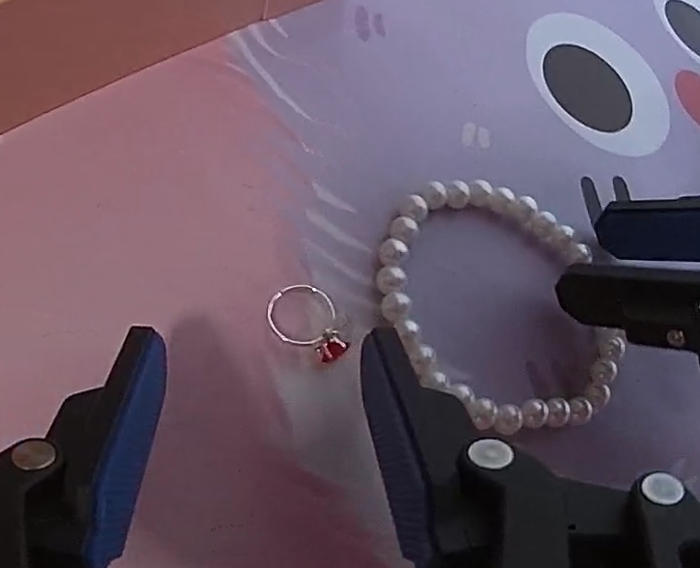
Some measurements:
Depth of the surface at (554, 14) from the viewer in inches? Depth: 8.4 inches.
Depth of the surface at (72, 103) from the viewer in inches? Depth: 6.0 inches.
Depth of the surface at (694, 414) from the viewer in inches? Depth: 6.5 inches.
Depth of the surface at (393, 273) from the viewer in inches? Depth: 6.0 inches.
